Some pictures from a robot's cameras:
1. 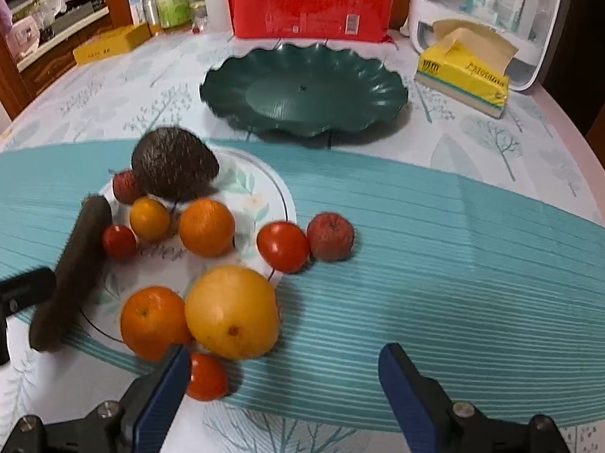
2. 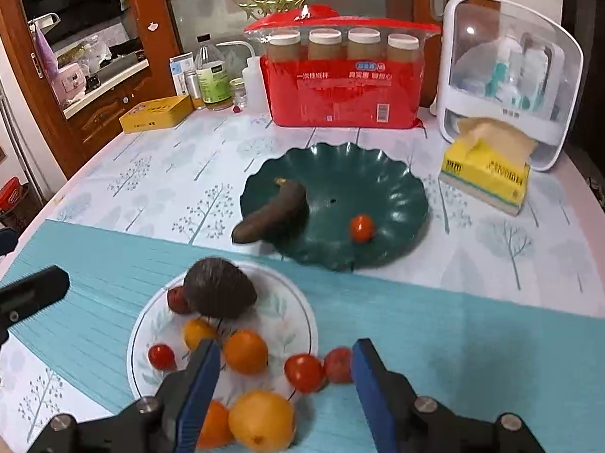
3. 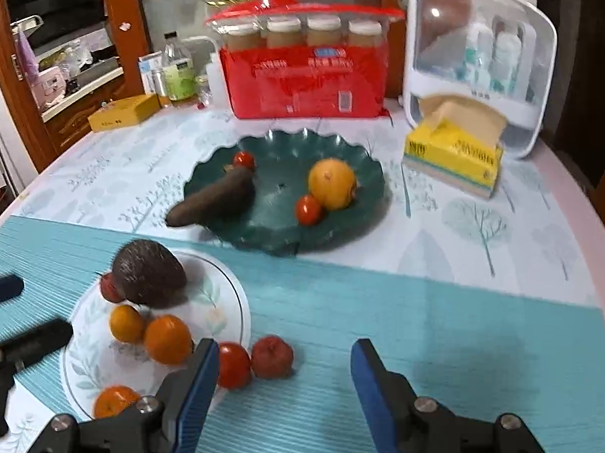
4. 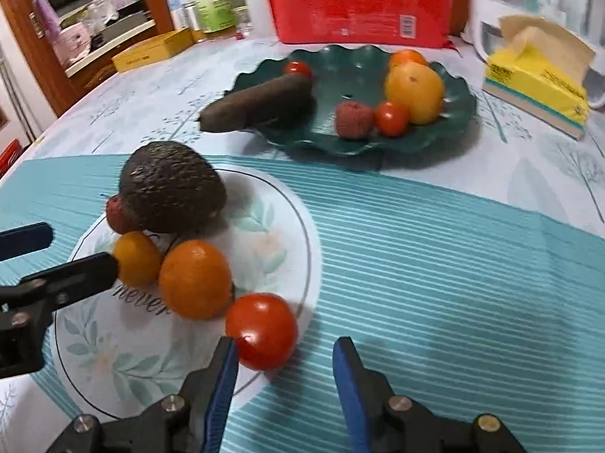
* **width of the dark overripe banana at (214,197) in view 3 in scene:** 4 centimetres
